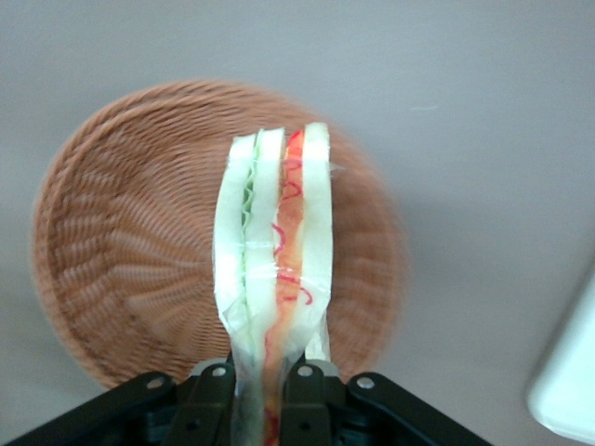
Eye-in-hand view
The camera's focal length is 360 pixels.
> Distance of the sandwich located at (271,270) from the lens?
12.8 centimetres
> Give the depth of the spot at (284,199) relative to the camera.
13.7 centimetres
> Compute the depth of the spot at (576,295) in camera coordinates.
31.8 centimetres
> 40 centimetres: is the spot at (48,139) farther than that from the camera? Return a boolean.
False
